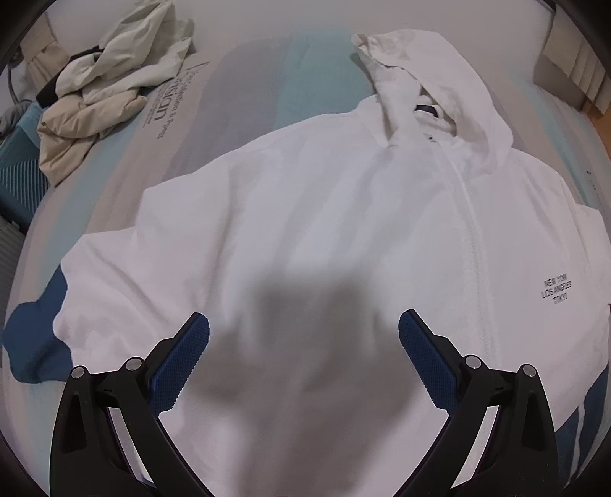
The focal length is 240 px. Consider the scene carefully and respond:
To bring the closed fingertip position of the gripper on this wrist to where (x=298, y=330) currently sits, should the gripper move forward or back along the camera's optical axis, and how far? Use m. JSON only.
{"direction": "forward", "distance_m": 0.028}

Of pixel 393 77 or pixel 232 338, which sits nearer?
pixel 232 338

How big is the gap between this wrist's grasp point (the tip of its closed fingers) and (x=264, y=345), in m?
0.05

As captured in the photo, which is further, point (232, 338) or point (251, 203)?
point (251, 203)

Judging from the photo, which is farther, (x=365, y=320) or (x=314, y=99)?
(x=314, y=99)

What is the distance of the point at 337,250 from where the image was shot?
0.18 m

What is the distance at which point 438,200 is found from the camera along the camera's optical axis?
191mm

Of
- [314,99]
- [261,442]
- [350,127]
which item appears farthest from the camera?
[314,99]

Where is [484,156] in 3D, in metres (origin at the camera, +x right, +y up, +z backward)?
(0.206, 0.110, -0.192)

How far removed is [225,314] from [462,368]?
155 mm

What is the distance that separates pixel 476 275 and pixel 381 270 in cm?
8.9

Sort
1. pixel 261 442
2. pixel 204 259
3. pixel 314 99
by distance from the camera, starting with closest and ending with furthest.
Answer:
pixel 261 442, pixel 204 259, pixel 314 99

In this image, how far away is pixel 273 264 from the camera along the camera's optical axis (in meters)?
0.18

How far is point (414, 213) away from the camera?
0.19 meters

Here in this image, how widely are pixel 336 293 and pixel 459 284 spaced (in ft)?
0.34

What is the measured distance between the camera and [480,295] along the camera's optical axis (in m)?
0.15

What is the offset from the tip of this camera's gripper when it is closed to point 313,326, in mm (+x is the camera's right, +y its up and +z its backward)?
(7, -17, -29)

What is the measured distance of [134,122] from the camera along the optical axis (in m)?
0.33

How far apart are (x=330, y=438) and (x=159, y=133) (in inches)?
17.54

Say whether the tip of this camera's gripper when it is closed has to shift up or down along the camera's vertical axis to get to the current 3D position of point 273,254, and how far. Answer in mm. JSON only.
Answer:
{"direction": "up", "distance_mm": 33}

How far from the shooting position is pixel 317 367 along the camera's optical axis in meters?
0.15

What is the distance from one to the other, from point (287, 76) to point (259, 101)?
0.280ft

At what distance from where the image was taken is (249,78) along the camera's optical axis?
32.3 centimetres

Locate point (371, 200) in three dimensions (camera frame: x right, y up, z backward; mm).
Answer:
(58, 44, -192)

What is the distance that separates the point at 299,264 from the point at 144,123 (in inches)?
16.19

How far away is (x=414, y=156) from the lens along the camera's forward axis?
197 millimetres

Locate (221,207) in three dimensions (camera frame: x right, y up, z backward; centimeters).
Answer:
(-7.0, 3.9, -19.1)
